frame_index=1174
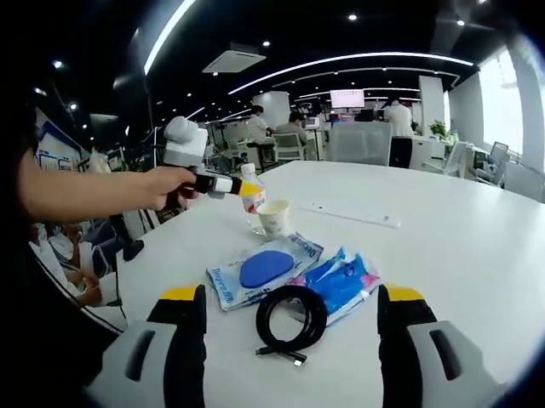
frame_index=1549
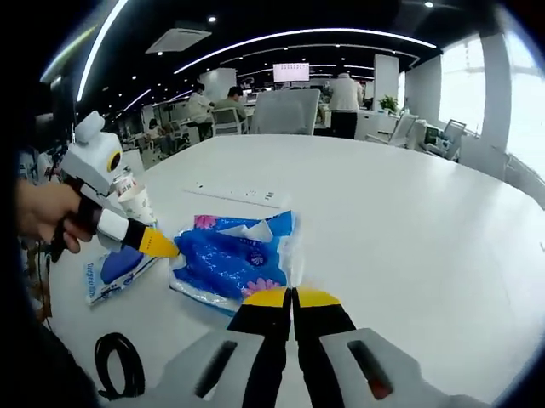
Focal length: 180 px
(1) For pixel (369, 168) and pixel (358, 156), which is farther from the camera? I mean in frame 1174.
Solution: Pixel (358, 156).
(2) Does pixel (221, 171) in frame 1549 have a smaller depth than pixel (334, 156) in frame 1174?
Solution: Yes.
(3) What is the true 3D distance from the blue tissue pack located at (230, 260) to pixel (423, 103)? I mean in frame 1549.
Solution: 460.1 cm.
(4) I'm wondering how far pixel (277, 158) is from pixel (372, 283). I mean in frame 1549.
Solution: 48.1 cm.
